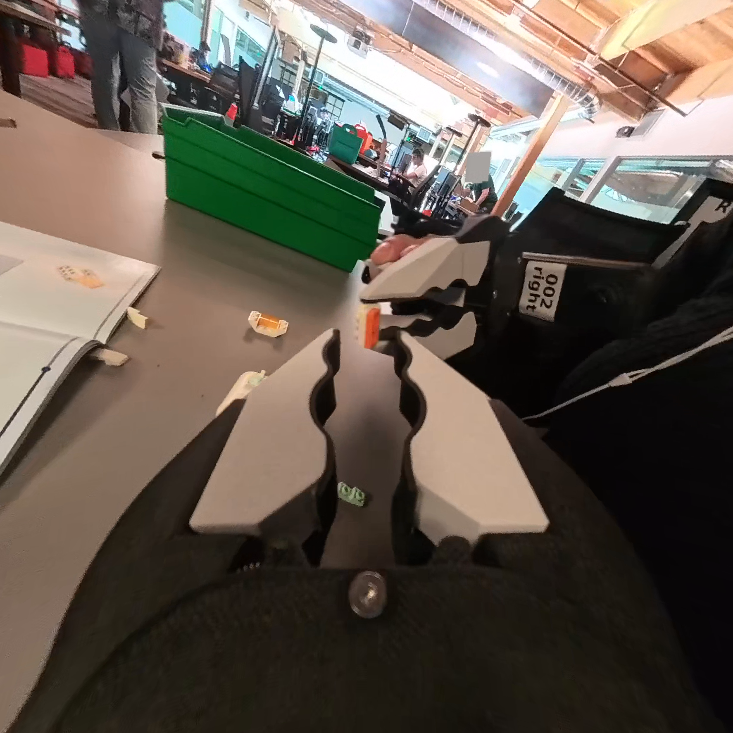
Q: Could you work out the distance between the pale green two-stud plate at [351, 495] and the open instruction booklet at [39, 314]?
[A] 21.3 cm
[B] 13.3 cm
A: [A]
Q: Which one is closer to the lens, the open instruction booklet at [39, 314] or the small white-and-orange assembly at [269, 323], in this image?
[A] the open instruction booklet
[B] the small white-and-orange assembly
A: [A]
Q: Of the two, the grey tabletop at [82, 177] and the pale green two-stud plate at [351, 495], which is closest to the camera?
[A] the grey tabletop
[B] the pale green two-stud plate
A: [B]
